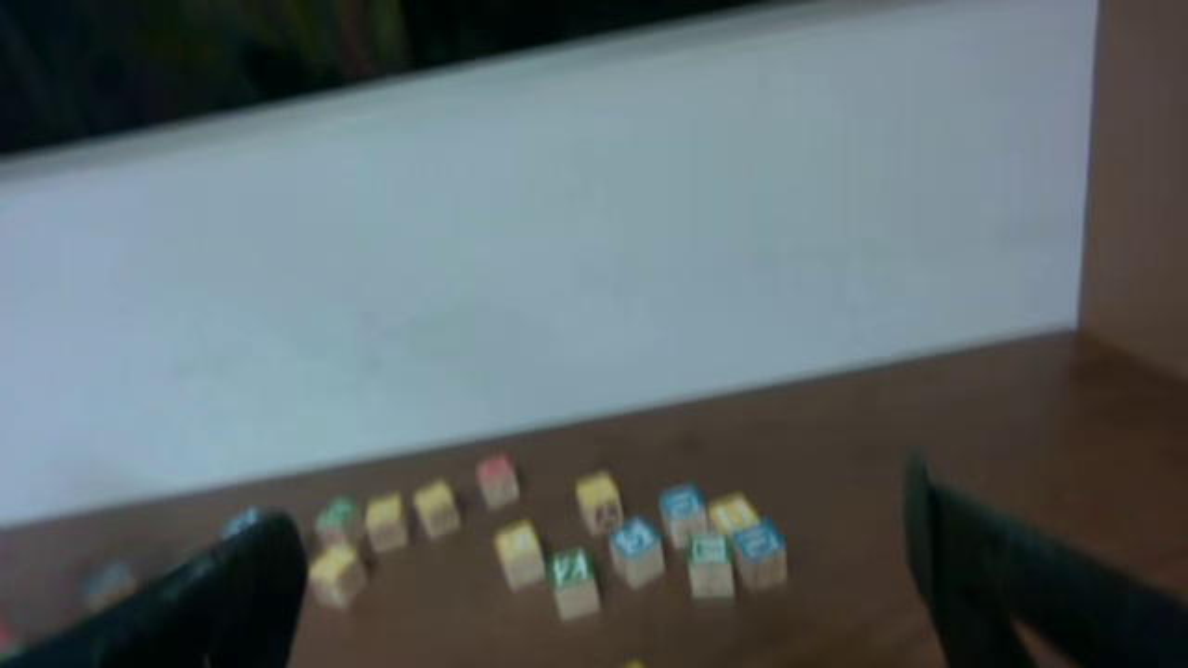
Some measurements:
From the image, the width of the block at <637, 553> is estimated at 4.1 centimetres.
The camera is separated from the cube at <570, 566> by 44.2 centimetres.
